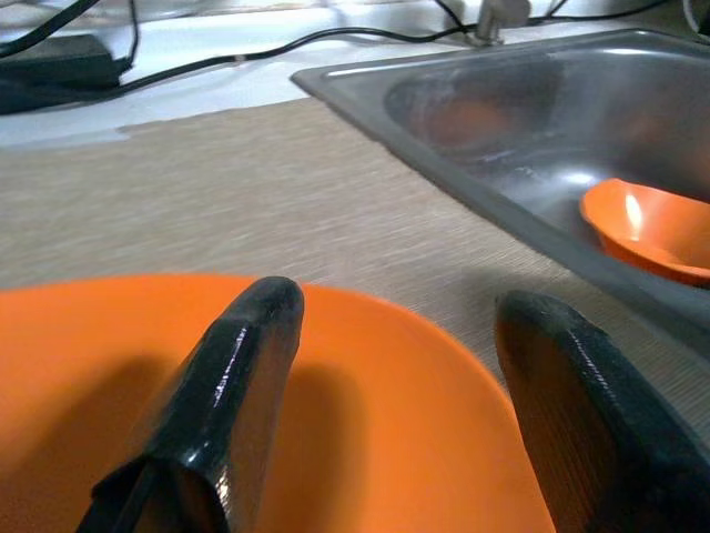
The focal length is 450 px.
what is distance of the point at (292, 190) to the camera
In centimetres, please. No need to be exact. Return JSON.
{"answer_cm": 25}
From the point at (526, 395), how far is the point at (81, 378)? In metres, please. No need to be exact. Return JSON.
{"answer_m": 0.13}
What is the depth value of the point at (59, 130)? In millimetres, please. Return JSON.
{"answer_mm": 289}
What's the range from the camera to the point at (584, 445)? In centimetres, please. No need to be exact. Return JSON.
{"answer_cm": 7}
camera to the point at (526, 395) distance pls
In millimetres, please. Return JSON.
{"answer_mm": 88}
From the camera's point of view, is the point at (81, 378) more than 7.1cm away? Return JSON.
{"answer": true}
